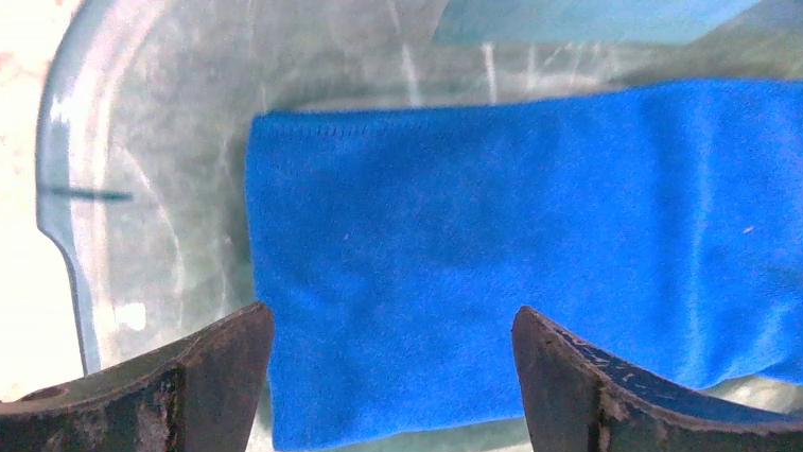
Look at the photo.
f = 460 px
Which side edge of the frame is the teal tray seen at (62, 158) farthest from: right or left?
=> right
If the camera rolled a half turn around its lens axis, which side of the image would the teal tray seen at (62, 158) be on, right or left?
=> right
